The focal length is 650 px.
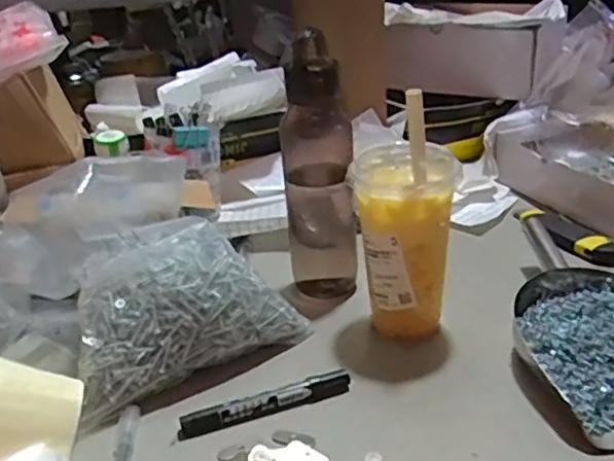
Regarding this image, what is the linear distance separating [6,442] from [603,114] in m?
1.000

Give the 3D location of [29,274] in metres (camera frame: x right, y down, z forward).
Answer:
(-0.228, 0.036, 0.549)

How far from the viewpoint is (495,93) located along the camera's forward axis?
936mm

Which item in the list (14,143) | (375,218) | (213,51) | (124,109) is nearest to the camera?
(375,218)

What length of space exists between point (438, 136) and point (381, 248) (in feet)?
1.536

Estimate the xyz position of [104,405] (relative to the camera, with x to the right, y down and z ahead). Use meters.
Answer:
(-0.152, 0.132, 0.498)

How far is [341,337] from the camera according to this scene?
583 millimetres

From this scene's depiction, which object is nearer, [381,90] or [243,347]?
[243,347]

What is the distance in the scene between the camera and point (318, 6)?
900 mm

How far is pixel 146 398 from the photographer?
0.510 m

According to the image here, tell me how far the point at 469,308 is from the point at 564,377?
0.472 ft

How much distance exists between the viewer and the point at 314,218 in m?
0.634

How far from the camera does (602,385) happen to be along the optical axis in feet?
1.555

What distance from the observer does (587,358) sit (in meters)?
0.491

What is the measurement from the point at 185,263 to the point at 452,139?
0.550 metres

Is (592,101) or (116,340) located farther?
(592,101)

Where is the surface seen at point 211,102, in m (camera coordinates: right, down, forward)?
(-0.119, -0.160, 0.820)

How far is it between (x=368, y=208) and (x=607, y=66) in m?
0.756

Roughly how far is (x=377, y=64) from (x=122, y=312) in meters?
0.550

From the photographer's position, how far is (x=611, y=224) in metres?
0.729

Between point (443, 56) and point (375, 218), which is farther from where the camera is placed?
point (443, 56)

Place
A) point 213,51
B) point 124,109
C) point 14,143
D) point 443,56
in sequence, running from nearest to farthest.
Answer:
point 14,143, point 124,109, point 443,56, point 213,51

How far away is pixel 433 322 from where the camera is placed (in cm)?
57.0
